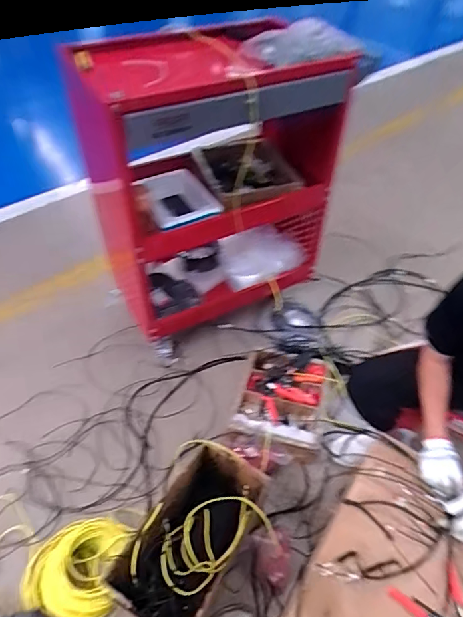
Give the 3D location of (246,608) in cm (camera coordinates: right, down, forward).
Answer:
(3.8, 75.7, 109.9)

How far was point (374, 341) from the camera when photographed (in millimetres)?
1690

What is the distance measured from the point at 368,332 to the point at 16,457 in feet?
4.254

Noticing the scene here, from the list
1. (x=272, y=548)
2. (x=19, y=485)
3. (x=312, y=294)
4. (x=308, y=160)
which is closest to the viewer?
(x=272, y=548)

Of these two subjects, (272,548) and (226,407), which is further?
(226,407)

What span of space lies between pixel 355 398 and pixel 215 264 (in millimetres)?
771

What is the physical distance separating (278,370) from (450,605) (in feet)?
2.556

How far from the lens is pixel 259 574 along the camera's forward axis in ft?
3.609

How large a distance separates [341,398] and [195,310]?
0.571m

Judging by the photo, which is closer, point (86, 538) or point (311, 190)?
point (86, 538)

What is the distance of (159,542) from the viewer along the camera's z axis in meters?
1.023

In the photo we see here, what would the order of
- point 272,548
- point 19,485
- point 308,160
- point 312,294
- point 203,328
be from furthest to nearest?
point 312,294, point 203,328, point 308,160, point 19,485, point 272,548

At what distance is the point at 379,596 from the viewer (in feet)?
2.853

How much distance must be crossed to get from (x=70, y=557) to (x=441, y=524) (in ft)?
2.956

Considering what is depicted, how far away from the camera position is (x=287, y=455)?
1.306 metres

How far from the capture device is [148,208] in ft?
4.168

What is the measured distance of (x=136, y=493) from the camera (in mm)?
1266

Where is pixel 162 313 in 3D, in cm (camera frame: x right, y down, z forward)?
(-23.3, 1.7, 147.8)

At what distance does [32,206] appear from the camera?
87.22 inches

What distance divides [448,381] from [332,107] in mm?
870

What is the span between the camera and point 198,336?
1595 mm

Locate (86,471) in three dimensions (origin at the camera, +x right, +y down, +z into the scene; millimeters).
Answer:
(-431, 483, 1295)

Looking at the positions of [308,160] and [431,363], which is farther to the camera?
[308,160]
